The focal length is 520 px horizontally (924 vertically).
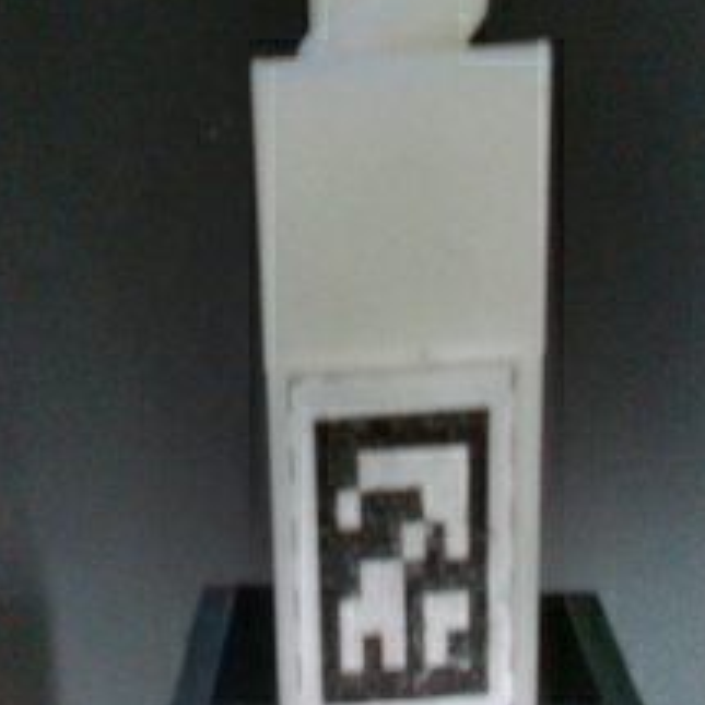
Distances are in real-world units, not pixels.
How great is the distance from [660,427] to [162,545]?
9.1 centimetres

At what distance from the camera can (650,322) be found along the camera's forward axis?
0.291 feet

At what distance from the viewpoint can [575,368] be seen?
0.09 metres

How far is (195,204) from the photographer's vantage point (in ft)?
0.29

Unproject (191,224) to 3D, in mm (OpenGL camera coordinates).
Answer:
(-28, 12, -90)

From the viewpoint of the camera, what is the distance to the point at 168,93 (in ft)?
0.29

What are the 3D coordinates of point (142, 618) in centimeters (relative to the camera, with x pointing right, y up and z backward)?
(-4.0, -2.8, -9.9)

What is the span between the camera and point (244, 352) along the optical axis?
0.302 feet

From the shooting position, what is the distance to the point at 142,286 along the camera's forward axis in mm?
91

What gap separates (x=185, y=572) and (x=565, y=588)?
7.0 centimetres

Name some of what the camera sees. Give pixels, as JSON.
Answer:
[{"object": "held leg", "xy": [398, 349]}]

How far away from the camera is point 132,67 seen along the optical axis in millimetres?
87

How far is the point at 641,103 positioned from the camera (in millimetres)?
84

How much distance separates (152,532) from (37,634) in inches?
1.04

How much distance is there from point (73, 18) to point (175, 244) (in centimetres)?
2.6
